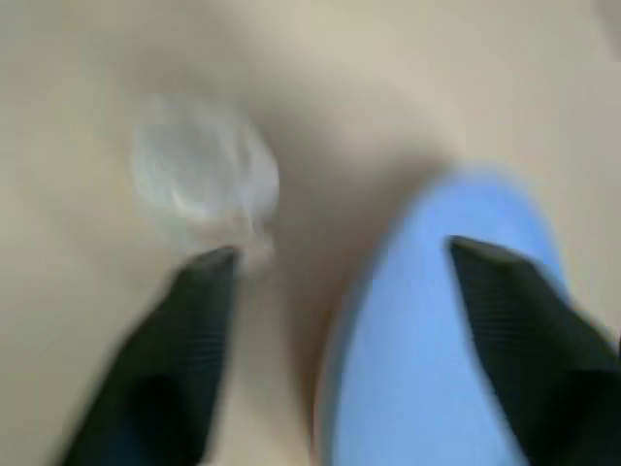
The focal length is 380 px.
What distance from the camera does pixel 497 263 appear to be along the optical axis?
7.9 cm

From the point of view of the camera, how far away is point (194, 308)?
6.9cm

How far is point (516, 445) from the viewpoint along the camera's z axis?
7.1 cm

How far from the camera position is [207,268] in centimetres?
8.1

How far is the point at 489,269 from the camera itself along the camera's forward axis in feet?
0.27

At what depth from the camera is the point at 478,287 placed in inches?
3.37

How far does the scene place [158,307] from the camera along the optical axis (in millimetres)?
70

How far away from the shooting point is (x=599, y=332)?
0.211ft
